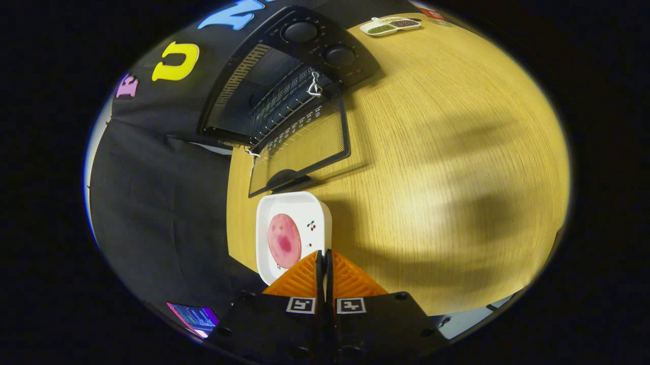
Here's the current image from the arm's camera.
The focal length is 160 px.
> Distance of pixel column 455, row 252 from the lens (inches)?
about 4.4 inches
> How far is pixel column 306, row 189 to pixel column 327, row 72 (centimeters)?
about 20.5 centimeters
